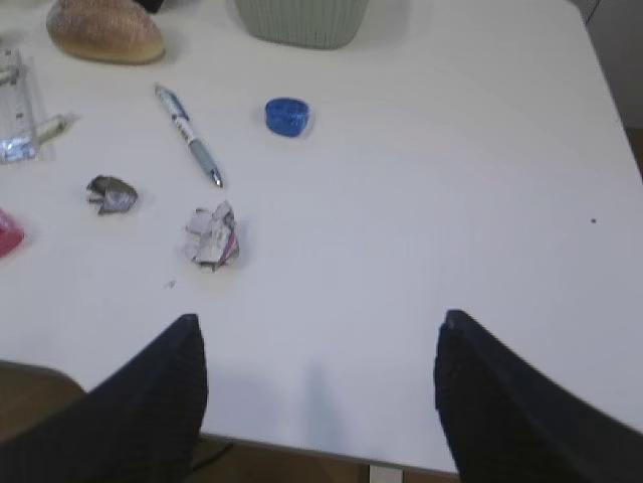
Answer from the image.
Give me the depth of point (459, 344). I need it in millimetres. Roughly 102 millimetres.
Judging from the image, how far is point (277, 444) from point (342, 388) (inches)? It's about 2.1 inches.
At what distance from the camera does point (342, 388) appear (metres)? 0.325 metres or so.
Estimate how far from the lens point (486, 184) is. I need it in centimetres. That's 44.2 centimetres.
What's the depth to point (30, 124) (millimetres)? The camera is 441 millimetres from point (30, 124).
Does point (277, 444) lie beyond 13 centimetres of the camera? Yes
